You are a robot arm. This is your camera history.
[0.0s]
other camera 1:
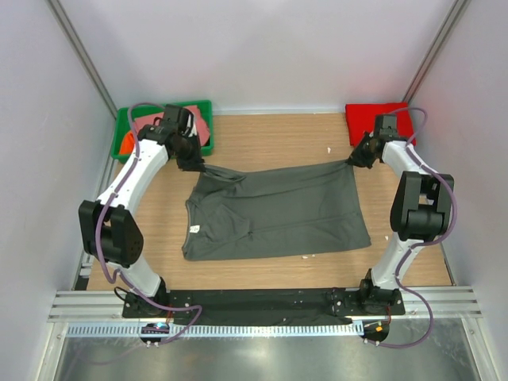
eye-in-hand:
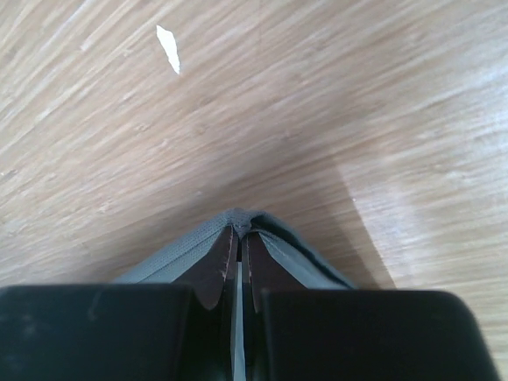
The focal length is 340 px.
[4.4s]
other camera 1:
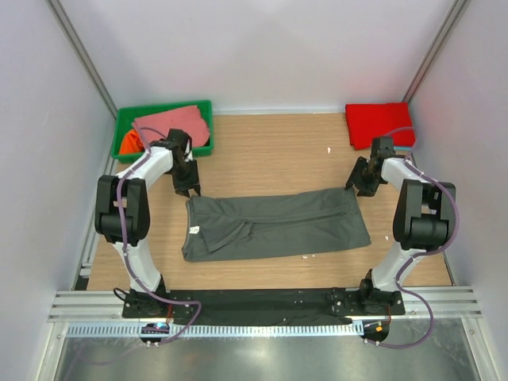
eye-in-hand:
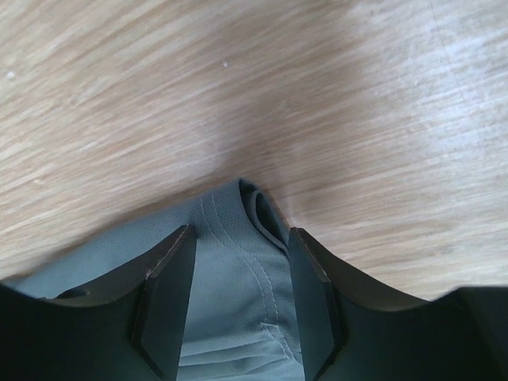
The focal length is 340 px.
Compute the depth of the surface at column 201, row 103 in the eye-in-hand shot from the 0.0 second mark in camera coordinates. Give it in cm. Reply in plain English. Around 21.2 centimetres.
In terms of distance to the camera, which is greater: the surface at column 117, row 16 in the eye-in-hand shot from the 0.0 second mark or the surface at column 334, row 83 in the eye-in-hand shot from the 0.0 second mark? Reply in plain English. The surface at column 117, row 16 in the eye-in-hand shot from the 0.0 second mark.
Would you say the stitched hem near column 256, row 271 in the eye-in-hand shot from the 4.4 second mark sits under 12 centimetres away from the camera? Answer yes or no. no
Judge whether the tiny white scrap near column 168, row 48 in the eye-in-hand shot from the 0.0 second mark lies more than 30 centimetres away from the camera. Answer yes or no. no
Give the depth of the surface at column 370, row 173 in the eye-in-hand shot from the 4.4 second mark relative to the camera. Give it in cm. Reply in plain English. I'd say 14.1 centimetres.
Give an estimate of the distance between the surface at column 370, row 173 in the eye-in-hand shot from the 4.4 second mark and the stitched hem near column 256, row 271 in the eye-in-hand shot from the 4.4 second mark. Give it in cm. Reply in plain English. approx 7.2 centimetres
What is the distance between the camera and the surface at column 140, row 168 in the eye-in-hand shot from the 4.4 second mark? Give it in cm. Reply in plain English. About 16.5 centimetres from the camera.
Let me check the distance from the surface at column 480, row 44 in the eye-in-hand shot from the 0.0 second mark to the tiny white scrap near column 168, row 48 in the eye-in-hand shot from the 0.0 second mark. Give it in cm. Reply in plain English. Best guess: 16.3 centimetres.
